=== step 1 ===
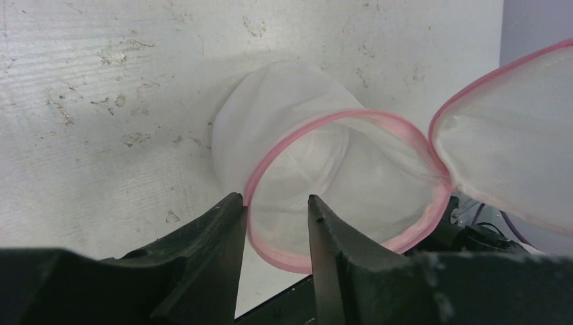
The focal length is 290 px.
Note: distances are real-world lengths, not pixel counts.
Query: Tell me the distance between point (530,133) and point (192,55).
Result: 10.0 in
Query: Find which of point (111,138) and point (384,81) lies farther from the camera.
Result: point (384,81)
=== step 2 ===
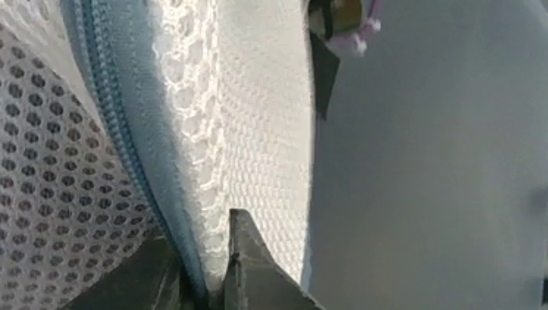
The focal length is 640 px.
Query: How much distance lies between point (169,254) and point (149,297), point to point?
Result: 0.7 in
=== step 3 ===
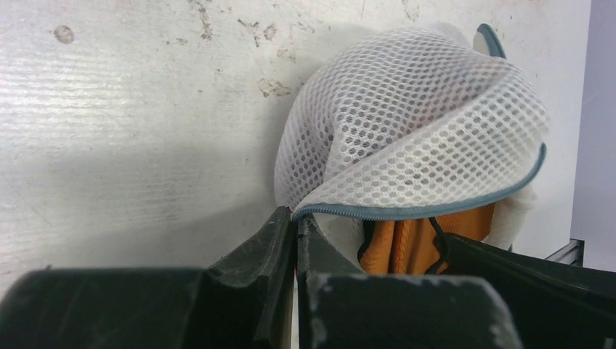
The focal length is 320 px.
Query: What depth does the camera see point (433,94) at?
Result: 5.3 in
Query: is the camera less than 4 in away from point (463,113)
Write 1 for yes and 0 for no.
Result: 0
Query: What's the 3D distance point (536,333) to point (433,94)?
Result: 6.0 in
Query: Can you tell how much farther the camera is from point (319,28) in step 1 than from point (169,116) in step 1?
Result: 2.5 in
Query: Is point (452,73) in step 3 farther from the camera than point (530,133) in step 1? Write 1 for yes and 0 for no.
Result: 0
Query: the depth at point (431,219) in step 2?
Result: 23.2 in
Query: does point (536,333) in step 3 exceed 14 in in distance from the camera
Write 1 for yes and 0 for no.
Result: 0
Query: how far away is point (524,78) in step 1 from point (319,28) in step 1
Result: 8.6 in
